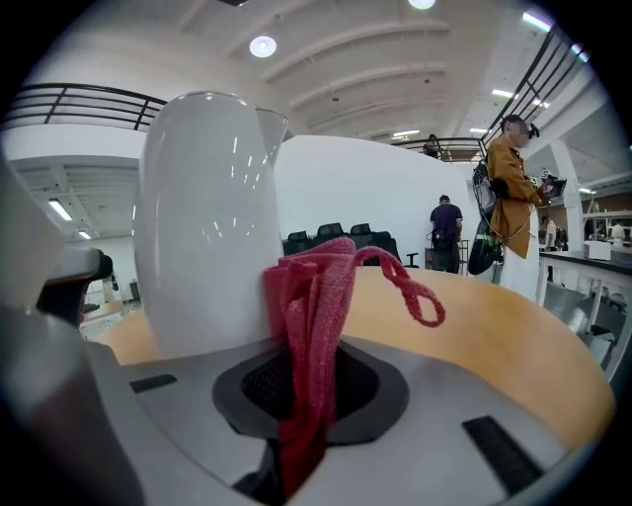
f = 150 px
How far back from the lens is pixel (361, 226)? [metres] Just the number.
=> 2.44
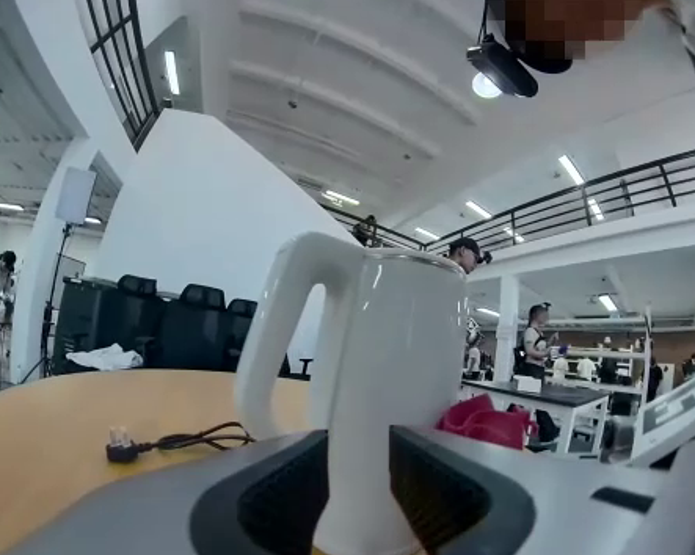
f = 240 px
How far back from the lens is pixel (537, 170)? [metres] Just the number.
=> 5.31
